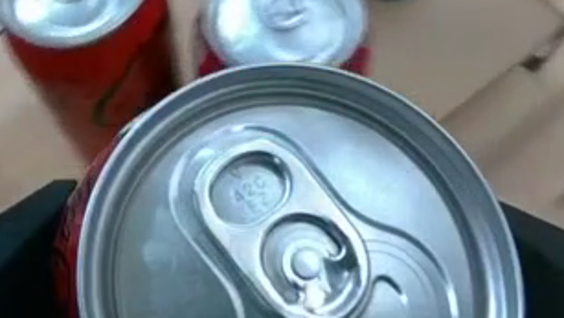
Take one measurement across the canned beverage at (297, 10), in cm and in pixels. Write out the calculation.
Physical span ≈ 5.4 cm
Endpoints: (203, 10), (364, 10)
Span in the image = 364 − 203 = 161 px
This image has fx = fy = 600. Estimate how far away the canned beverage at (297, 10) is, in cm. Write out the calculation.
Distance from the camera = focal length × physical span ÷ span in the image = 600 × 5.4 ÷ 161 = 20.1 cm
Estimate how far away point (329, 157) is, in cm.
7.8
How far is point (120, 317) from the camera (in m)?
0.068
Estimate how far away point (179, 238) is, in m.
0.072
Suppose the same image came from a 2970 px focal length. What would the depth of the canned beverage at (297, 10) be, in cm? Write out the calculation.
Distance from the camera = focal length × physical span ÷ span in the image = 2970 × 5.4 ÷ 161 = 99.6 cm
